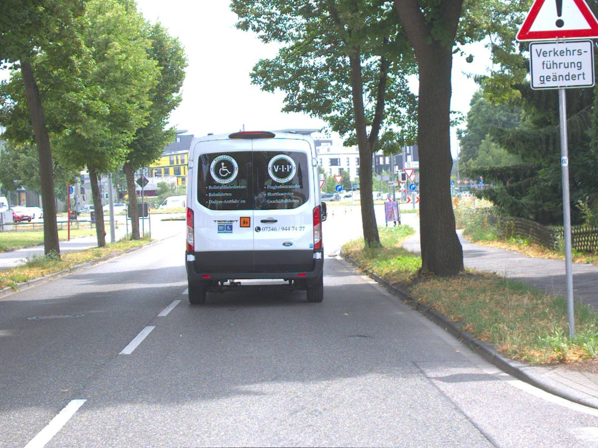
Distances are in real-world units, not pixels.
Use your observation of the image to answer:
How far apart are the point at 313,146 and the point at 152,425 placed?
30.6 ft

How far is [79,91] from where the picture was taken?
113 feet

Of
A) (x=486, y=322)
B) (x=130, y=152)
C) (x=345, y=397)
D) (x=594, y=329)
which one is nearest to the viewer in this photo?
(x=345, y=397)

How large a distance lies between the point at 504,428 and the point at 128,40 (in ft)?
118

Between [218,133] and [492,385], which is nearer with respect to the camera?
[492,385]

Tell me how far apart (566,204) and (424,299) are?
89.1 ft

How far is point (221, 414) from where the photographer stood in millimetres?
9253

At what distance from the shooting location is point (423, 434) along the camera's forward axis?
8448 mm

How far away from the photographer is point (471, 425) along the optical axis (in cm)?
874

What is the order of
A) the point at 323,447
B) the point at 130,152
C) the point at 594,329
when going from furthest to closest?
the point at 130,152 > the point at 594,329 > the point at 323,447

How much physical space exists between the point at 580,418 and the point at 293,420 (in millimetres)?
2007

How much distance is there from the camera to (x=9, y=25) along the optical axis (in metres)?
23.8

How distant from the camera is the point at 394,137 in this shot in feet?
115

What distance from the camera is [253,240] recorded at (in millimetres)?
17603

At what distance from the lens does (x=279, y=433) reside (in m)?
8.42

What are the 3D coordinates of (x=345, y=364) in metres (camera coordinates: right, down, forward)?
(0.44, 1.32, 12.09)

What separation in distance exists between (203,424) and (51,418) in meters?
1.15

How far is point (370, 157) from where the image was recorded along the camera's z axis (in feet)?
108

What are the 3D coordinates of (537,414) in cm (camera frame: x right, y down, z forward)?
(171, 136, 921)

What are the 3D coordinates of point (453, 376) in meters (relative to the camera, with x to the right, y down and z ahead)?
(1.35, 1.32, 11.22)

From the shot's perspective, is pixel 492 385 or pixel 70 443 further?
pixel 492 385

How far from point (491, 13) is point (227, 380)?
22046mm

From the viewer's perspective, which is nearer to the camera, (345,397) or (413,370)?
(345,397)
